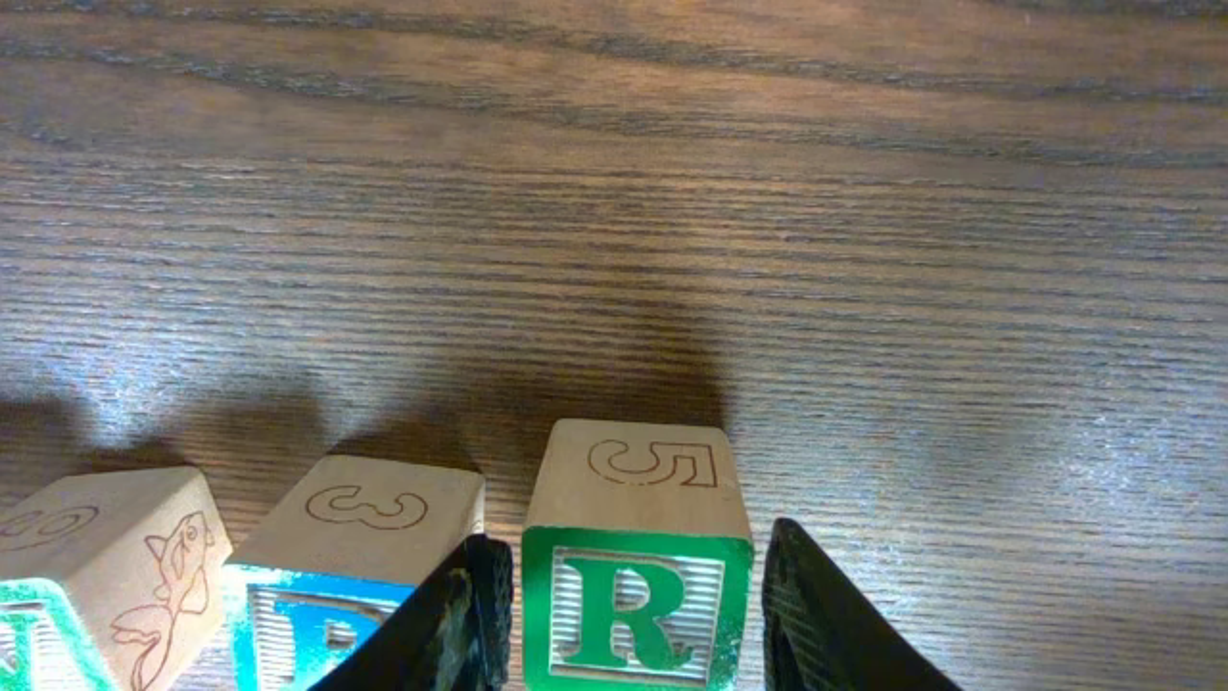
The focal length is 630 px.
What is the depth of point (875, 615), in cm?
6.9
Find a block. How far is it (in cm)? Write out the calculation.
Location: (637, 549)
Edges: (522, 555), (751, 555)
Apparent size = 751 - 522 = 229 px
True size ≈ 3.0 cm
Distance = focal length · true size / apparent size = 630 · 3.0 / 229 = 8.3 cm
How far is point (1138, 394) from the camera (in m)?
0.102
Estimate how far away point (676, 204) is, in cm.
9.6
